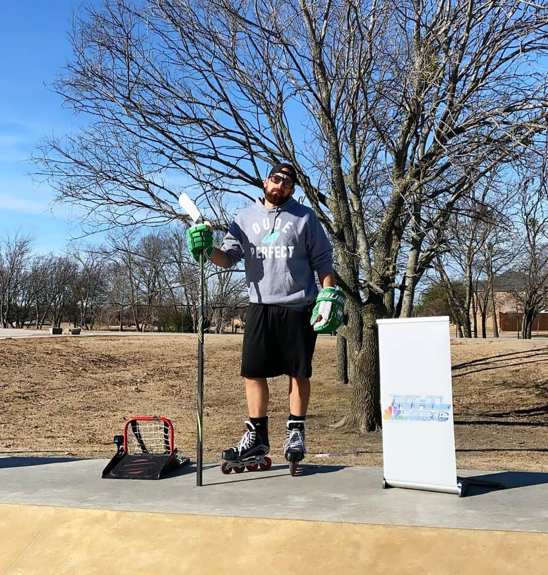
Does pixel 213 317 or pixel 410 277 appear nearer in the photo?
pixel 410 277

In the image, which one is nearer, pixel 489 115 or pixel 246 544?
pixel 246 544

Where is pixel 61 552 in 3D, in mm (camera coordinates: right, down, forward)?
(-1094, 1367, 3248)

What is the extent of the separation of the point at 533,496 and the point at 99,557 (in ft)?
8.17

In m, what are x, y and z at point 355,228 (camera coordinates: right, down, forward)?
(1.43, -1.04, 11.09)

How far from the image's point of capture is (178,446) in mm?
10391

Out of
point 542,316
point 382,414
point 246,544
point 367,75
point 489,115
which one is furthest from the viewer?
point 542,316

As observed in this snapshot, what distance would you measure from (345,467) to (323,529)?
151 cm

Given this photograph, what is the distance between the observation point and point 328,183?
1061 centimetres

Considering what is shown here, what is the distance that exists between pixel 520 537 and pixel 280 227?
2.45 meters

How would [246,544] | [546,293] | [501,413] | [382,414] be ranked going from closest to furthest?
[246,544] < [382,414] < [501,413] < [546,293]

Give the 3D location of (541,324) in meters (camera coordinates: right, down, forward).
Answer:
(21.88, 3.07, 51.66)

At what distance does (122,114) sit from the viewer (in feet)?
31.0

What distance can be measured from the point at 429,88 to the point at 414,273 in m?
2.92

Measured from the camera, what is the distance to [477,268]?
53.3 feet

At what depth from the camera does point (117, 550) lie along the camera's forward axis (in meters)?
3.21

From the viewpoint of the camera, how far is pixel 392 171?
371 inches

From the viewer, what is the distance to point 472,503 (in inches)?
143

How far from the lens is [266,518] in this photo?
3316mm

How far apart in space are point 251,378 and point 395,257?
6282 millimetres

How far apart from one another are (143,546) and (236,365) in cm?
1931

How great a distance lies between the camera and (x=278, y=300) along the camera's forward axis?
4406 millimetres
